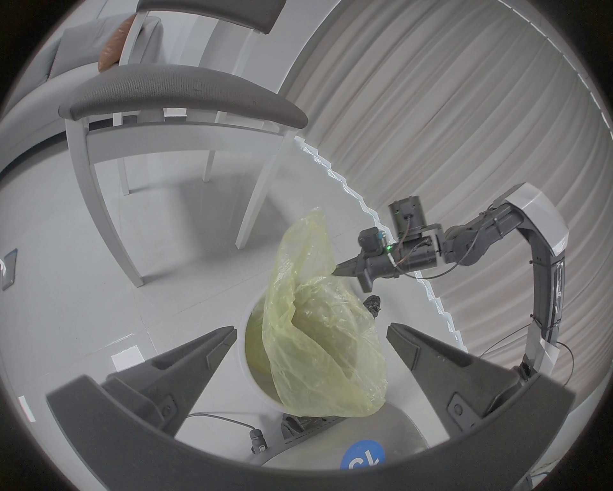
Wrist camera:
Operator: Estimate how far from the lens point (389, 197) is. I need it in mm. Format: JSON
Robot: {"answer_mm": 1229}
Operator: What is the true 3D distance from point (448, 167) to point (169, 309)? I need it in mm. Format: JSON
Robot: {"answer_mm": 1600}
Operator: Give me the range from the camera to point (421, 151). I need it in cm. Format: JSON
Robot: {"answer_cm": 95.7}
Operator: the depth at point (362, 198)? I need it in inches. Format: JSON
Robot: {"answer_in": 54.6}
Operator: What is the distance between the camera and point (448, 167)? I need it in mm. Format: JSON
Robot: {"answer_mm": 868}
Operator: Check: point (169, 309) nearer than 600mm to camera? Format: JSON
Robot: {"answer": true}
